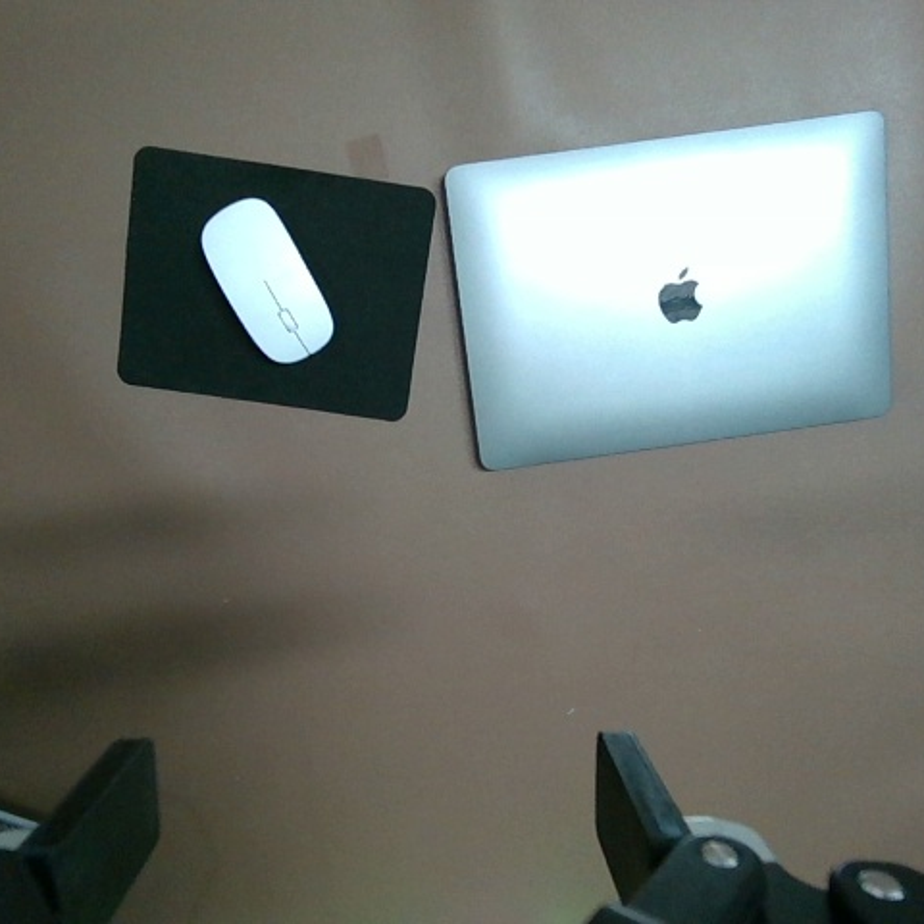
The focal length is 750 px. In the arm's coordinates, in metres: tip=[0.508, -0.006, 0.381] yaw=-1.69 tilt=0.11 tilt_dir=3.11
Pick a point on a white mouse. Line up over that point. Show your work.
White mouse: at (270, 305)
Going straight down, the gripper lands at: (407, 452)
Gap right in the image ≈ -0.089 m
Gap up in the image ≈ 0.106 m
Image right, in the arm's axes = (cos(yaw), sin(yaw)) = (cos(-1.69), sin(-1.69)) = (-0.119, -0.993)
Image up, in the arm's axes = (-sin(yaw), cos(yaw)) = (0.993, -0.119)
Move = gap right · image right + gap up · image up = -0.089 · (-0.119, -0.993) + 0.106 · (0.993, -0.119) = (0.116, 0.076) m
Target = tip + move = (0.508, -0.006) + (0.116, 0.076) = (0.624, 0.070) m
Distance to move = √(0.116² + 0.076²) = 0.139 m
Already lined up (within 0.02 m)? 0.139 ≥ 0.02, so no
